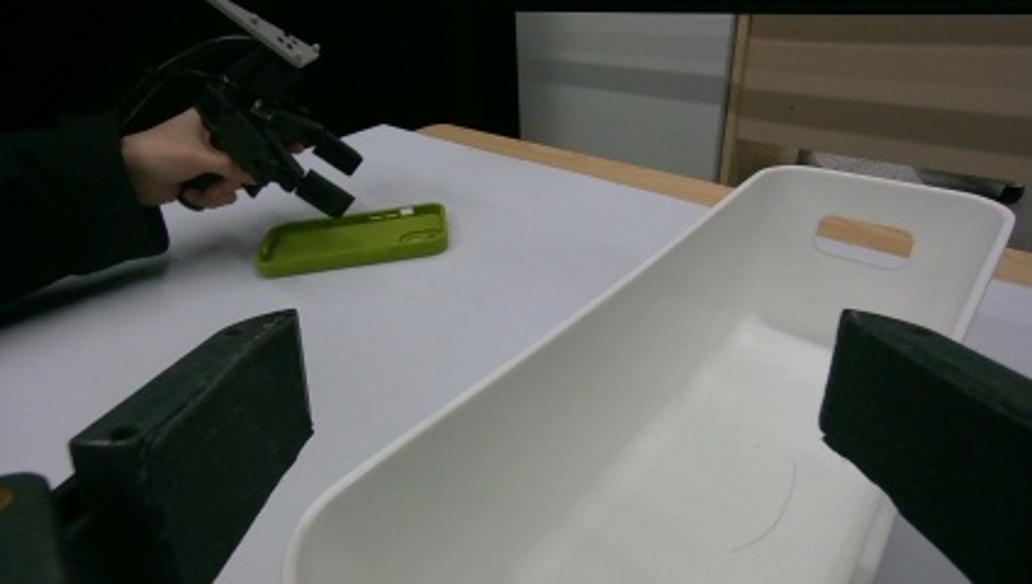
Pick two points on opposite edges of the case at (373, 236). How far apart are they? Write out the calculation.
Physical size ≈ 15.4 cm
Edges: (257, 254), (447, 226)
Size in pixels = √((447 - 257)² + (254 - 226)²) = 192 px
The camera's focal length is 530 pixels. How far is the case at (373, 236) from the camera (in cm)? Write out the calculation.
Distance = focal length · physical size / size in pixels = 530 · 15.4 / 192 = 42.5 cm
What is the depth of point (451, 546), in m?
0.16
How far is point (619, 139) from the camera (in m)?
1.64
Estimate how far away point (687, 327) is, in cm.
24.6
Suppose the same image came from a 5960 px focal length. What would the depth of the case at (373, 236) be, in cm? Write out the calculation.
Distance = focal length · physical size / size in pixels = 5960 · 15.4 / 192 = 478.0 cm
